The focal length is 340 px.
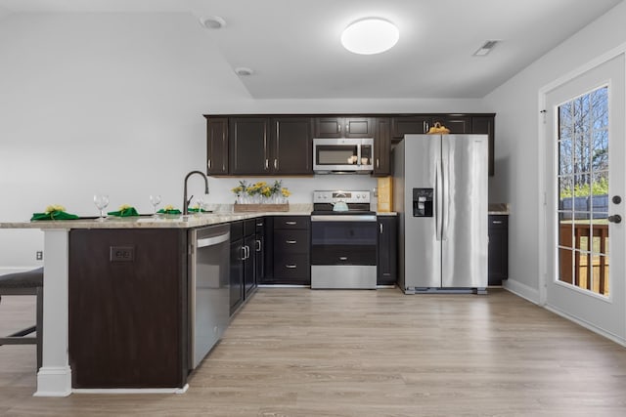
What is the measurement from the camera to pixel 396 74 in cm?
367

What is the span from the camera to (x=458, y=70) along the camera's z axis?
357cm

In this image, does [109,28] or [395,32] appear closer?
[395,32]

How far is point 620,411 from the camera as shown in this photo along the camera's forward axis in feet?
5.03

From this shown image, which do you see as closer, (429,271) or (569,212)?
(569,212)

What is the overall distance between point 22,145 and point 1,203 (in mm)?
850

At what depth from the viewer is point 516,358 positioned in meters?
2.07

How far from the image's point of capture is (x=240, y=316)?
2924 millimetres

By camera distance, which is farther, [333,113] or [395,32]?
[333,113]

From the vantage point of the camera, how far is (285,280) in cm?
408

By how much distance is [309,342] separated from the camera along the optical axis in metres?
2.35

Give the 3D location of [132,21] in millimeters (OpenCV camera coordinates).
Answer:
(-2415, -2500, 4484)

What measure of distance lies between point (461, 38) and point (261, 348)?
2.94 meters

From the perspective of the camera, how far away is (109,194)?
4.64 m

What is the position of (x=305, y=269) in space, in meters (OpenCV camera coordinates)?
(-0.09, 0.73, 4.05)

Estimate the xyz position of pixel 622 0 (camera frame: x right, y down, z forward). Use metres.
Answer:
(2.18, -1.47, 2.36)

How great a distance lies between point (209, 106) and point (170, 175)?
1082mm

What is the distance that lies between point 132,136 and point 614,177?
521 cm

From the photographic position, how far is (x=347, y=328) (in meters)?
2.62

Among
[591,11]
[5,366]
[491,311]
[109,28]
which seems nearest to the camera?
[5,366]

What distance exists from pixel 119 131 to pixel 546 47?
5048 mm

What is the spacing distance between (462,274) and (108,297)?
3.37 m

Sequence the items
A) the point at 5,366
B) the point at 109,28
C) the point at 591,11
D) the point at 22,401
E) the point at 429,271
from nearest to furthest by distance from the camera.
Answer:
the point at 22,401
the point at 5,366
the point at 591,11
the point at 429,271
the point at 109,28
